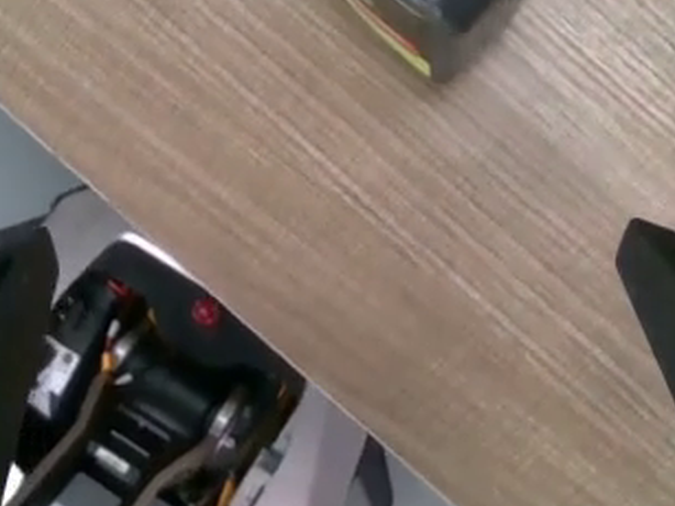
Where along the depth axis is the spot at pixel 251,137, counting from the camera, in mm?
Around 268 mm
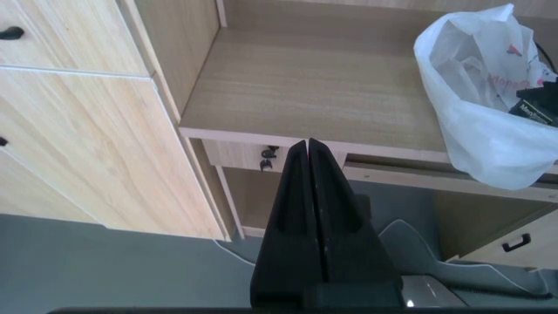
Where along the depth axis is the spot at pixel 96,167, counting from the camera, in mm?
Around 654 mm
